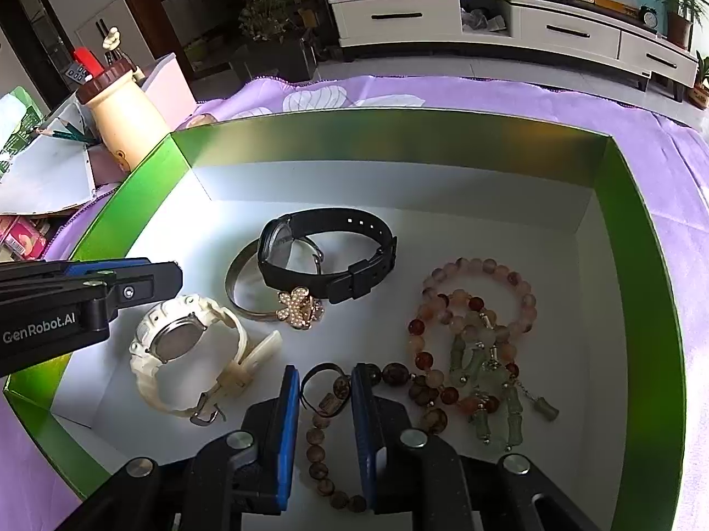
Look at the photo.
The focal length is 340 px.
Prompt: Quick one: is the gold brooch located at (x=300, y=310) under 50 millimetres wide?
Response: Yes

Prompt: What's the black watch located at (x=279, y=235)'s width (mm)?
Response: Roughly 70 millimetres

Prompt: Judging from the image, how far is the black watch located at (x=279, y=235) from the cream watch located at (x=172, y=327) (mm)?
Response: Roughly 73 millimetres

